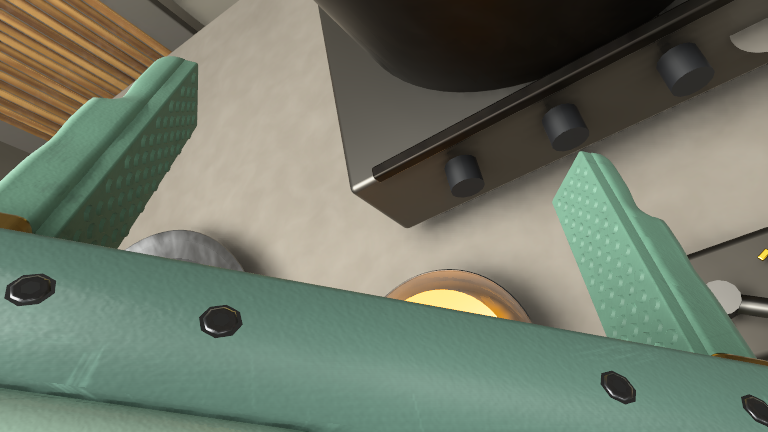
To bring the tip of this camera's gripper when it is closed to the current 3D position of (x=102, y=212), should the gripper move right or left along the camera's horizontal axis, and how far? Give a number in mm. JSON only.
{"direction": "left", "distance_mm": 53}

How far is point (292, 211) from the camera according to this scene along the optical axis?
2.751 feet

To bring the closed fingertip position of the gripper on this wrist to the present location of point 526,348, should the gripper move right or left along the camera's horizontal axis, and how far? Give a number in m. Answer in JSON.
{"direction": "right", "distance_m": 0.017}

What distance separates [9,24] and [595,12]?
1.417m

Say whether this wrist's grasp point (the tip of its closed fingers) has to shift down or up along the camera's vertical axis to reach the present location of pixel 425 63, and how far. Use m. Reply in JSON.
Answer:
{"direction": "up", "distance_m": 0.123}

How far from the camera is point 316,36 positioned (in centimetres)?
97.4

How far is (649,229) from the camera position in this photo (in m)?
0.123

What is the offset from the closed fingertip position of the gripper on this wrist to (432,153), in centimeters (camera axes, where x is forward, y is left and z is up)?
(35.9, -4.7, 3.9)

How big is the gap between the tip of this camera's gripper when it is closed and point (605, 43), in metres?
0.377

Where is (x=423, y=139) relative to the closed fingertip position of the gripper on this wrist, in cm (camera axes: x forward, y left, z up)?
(38.5, -4.0, 5.7)

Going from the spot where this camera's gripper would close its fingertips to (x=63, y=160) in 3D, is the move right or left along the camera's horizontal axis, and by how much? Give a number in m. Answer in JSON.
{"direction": "left", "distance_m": 0.060}

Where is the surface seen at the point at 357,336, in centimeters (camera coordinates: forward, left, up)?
(6.2, 0.3, -1.5)

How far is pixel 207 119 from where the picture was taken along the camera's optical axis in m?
1.076

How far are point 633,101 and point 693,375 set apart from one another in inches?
20.04

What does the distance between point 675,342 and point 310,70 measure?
91.8 centimetres

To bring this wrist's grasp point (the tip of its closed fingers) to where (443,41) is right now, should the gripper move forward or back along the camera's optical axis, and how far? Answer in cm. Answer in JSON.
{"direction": "forward", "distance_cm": 29.4}

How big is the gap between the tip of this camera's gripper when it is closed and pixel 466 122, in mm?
355

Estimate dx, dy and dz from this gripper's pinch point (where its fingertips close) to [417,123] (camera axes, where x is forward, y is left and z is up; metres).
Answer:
(0.397, -0.034, 0.076)

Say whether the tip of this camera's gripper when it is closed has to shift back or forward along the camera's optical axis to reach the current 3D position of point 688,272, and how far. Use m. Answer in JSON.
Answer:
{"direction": "back", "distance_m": 0.037}

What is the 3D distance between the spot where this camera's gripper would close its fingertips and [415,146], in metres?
0.368
